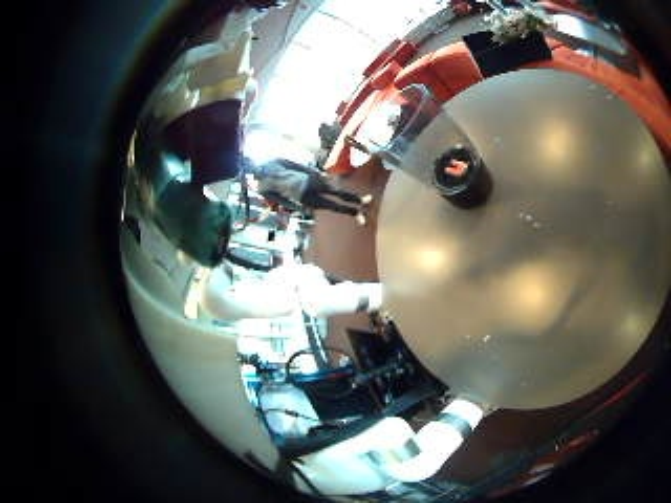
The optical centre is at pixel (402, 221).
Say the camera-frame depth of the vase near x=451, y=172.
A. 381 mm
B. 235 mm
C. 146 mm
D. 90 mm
B

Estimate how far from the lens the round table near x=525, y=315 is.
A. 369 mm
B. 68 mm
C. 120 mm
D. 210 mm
D

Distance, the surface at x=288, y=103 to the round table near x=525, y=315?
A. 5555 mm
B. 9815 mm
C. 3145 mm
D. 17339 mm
A

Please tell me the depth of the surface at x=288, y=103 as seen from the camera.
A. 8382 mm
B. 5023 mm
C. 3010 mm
C

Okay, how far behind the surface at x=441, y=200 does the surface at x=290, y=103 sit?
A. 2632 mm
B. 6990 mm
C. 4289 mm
A

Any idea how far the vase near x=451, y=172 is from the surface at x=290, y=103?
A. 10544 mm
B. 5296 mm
B

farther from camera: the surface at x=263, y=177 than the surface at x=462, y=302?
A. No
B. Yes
B

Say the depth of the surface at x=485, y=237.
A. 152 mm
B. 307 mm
B

